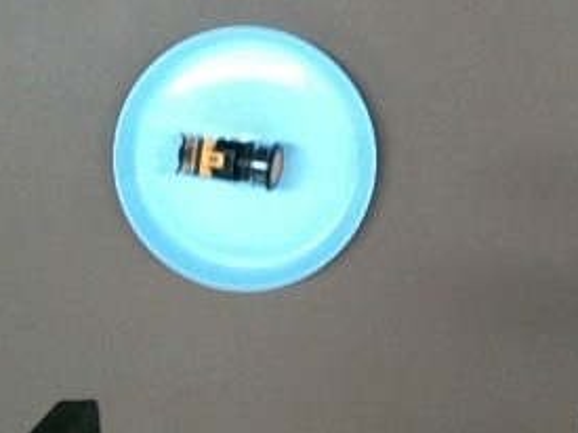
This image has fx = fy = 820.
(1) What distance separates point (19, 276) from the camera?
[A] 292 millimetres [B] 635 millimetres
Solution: [B]
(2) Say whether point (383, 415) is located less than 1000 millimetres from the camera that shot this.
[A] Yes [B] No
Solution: [A]
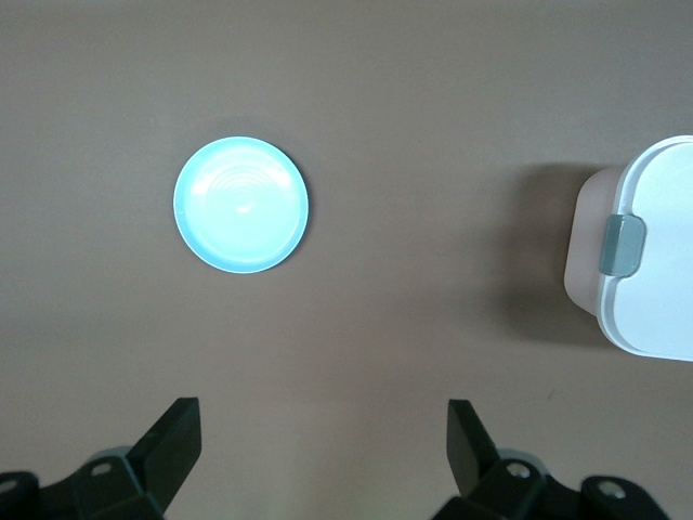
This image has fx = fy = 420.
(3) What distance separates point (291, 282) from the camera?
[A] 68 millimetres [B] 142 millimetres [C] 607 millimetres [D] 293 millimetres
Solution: [C]
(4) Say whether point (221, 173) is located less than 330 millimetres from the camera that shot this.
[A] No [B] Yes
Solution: [A]
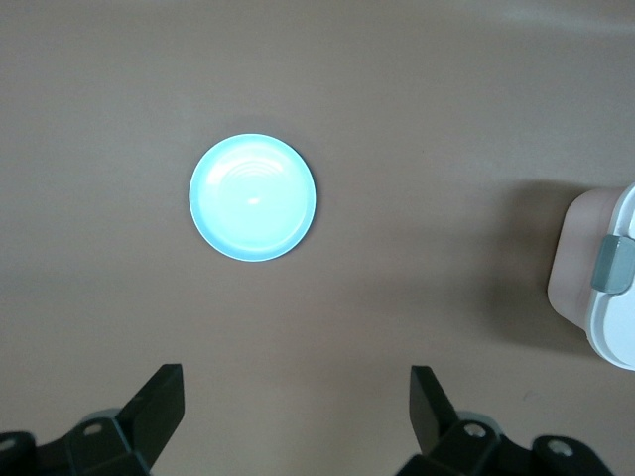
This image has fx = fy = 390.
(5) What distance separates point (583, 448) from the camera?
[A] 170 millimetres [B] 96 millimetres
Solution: [B]
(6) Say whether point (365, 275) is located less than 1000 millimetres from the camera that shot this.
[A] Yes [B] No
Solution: [A]
